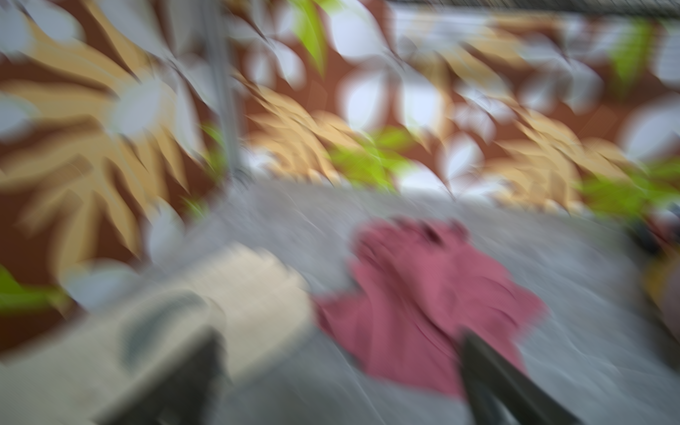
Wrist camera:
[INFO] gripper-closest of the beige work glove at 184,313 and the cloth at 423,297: the cloth
